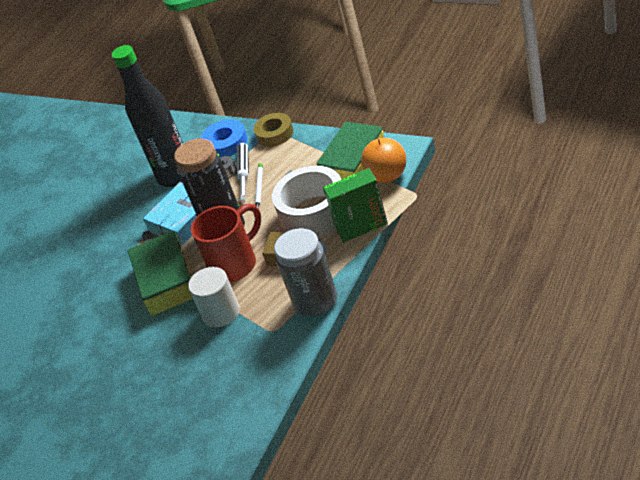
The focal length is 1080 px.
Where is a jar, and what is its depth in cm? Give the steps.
Pixel: (204, 176)
Endpoints: (189, 141), (215, 206)
Span in pixels = sqrt((215 - 189)**2 + (206 - 141)**2) = 70 px
True span ~ 9.5 cm
Distance = focal length * true span / span in pixels = 1080 * 9.5 / 70 = 146.6 cm
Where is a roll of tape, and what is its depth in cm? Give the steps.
Pixel: (275, 135)
Endpoints: (255, 135), (291, 123)
Span in pixels = sqrt((291 - 255)**2 + (135 - 123)**2) = 38 px
True span ~ 5.8 cm
Distance = focal length * true span / span in pixels = 1080 * 5.8 / 38 = 164.8 cm
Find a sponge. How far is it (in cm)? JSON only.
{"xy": [349, 148], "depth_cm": 157.0}
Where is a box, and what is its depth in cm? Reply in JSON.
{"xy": [172, 215], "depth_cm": 155.2}
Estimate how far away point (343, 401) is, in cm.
212.5
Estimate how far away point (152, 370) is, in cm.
138.4
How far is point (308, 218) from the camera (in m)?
1.460
